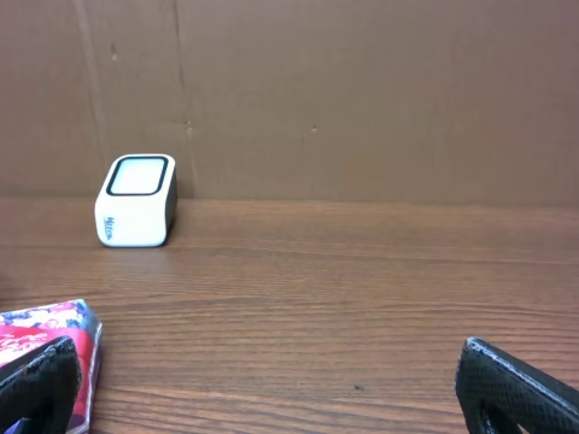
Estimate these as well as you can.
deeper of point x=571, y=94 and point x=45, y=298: Point x=571, y=94.
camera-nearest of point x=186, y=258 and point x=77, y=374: Point x=77, y=374.
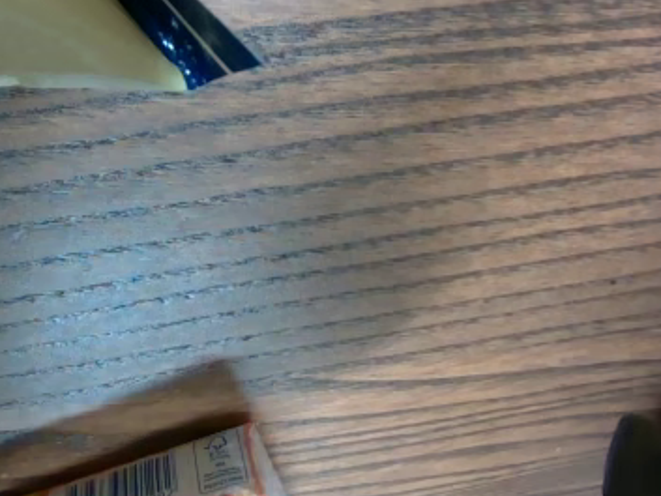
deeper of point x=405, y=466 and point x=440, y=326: Point x=405, y=466.
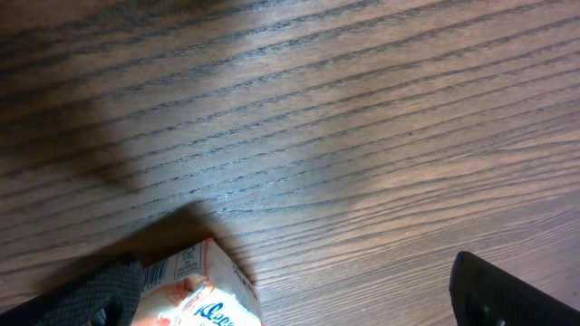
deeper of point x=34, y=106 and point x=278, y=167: Point x=278, y=167.
